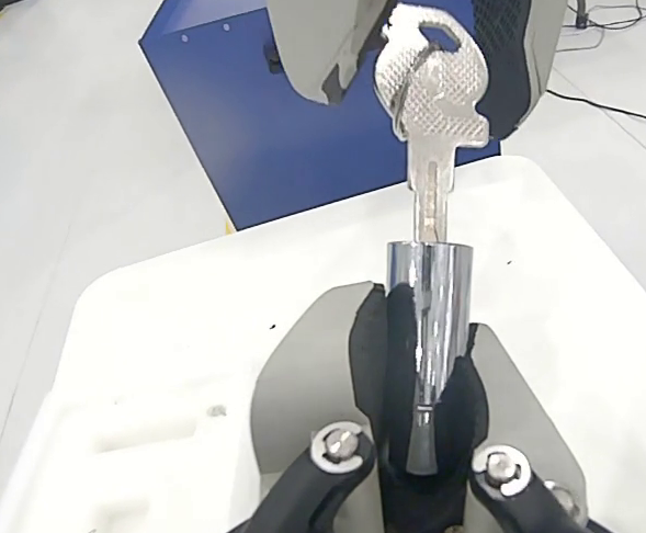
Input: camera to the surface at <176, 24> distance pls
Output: 68.3 centimeters.
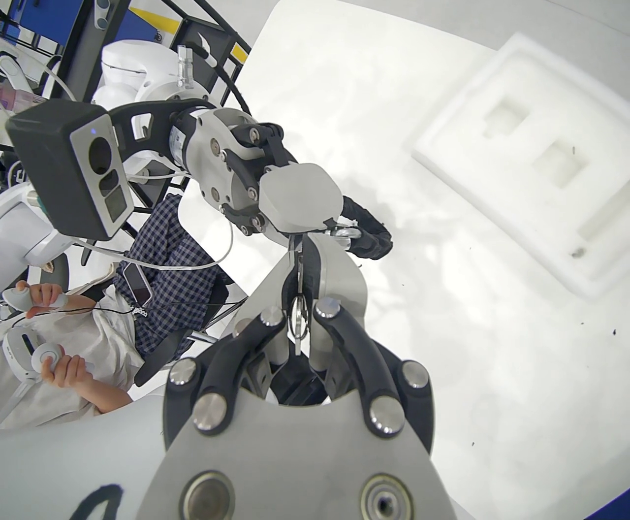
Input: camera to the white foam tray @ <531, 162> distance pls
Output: 28.9 centimeters.
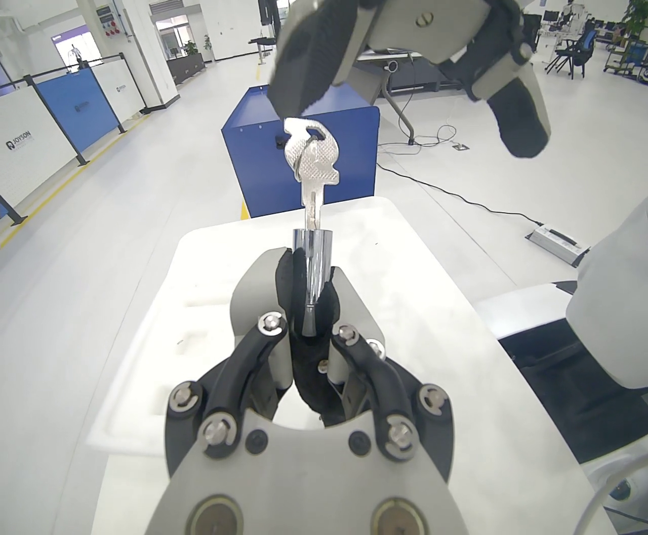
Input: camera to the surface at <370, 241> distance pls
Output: 56.9 centimeters.
